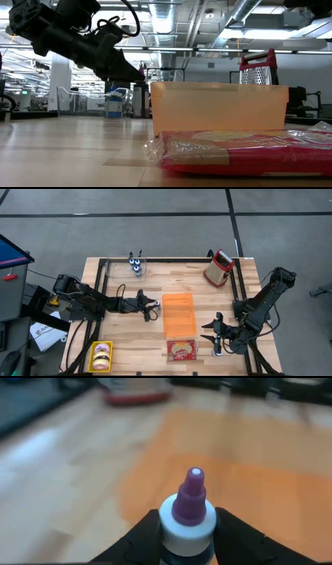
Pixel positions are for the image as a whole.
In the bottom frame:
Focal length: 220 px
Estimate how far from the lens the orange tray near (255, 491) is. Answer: It's about 27.2 cm away.
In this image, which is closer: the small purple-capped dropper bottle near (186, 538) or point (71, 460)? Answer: the small purple-capped dropper bottle near (186, 538)
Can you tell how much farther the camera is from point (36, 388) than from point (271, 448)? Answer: Depth difference is 260.5 cm.
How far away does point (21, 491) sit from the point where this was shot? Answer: Depth: 27.0 cm.
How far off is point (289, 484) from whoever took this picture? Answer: Its depth is about 28.4 cm.
